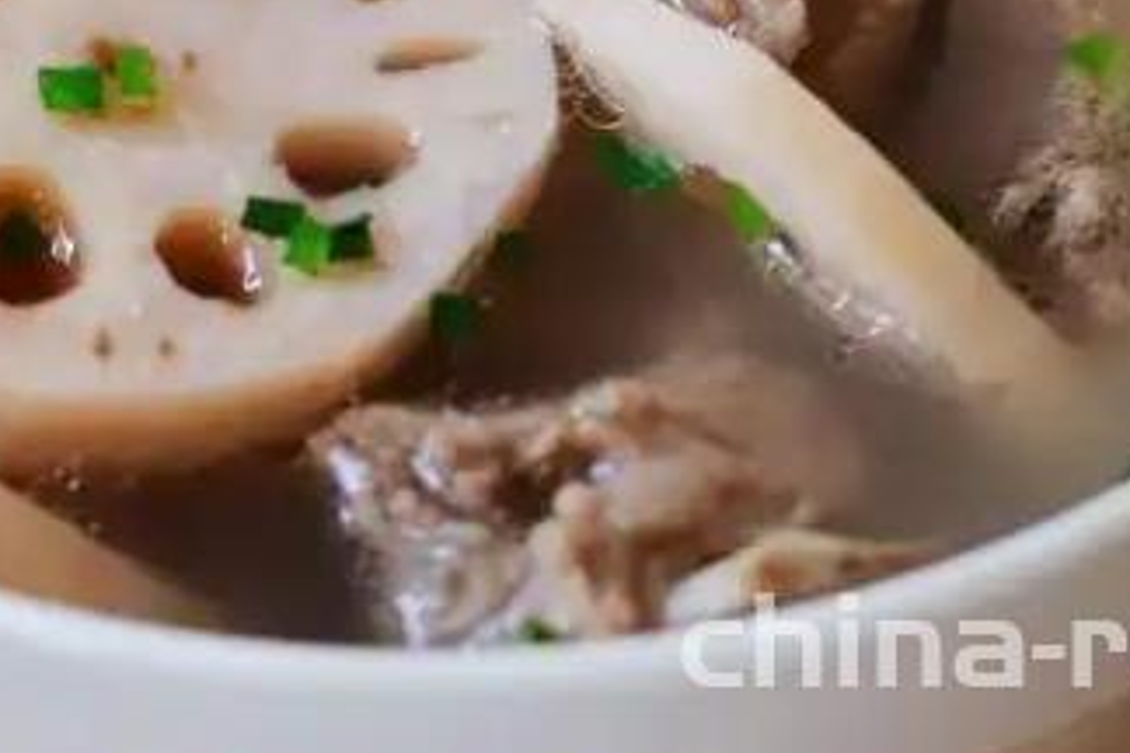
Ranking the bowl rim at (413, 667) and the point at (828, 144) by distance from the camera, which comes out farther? the point at (828, 144)
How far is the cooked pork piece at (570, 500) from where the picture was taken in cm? 41.1 centimetres
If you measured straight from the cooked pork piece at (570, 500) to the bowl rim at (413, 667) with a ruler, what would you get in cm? 3.5 centimetres
